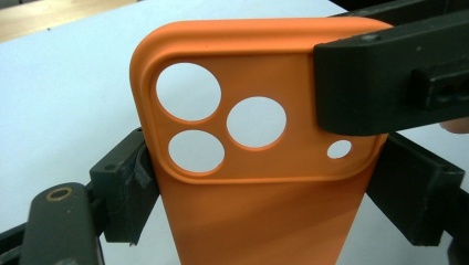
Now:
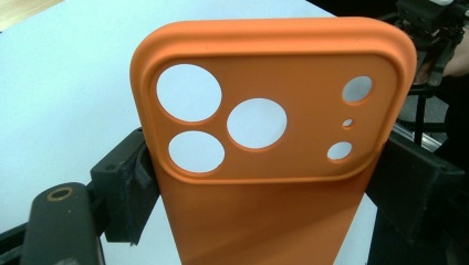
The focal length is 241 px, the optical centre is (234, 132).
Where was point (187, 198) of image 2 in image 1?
moved
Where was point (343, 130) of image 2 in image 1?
moved
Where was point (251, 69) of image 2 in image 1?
moved
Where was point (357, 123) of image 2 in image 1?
moved
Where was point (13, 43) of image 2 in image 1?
[56, 41]
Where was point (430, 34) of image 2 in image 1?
out of view
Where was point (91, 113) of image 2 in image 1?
[104, 126]
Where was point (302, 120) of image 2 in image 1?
moved
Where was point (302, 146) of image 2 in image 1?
moved
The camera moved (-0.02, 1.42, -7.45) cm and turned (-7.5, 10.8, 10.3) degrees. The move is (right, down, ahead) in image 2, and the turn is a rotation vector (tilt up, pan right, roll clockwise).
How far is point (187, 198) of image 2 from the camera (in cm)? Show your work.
Same point in image 1: it moved, so can't triangulate
Estimated depth ≈ 8.7 cm
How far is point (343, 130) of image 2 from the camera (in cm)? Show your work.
Same point in image 1: it moved, so can't triangulate
Estimated depth ≈ 7.2 cm
